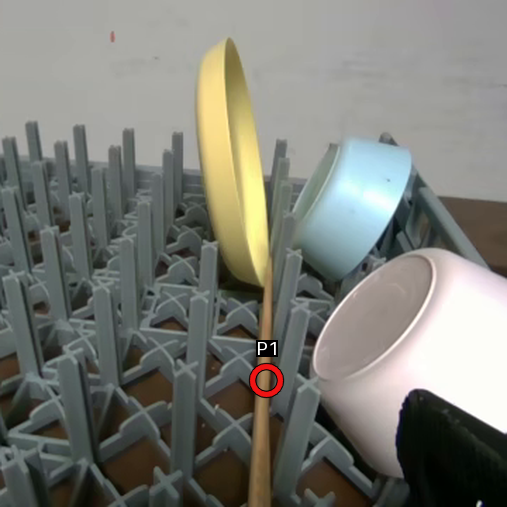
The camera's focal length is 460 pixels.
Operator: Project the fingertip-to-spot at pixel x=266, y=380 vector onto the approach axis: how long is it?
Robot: 131 millimeters
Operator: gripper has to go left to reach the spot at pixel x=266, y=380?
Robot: no
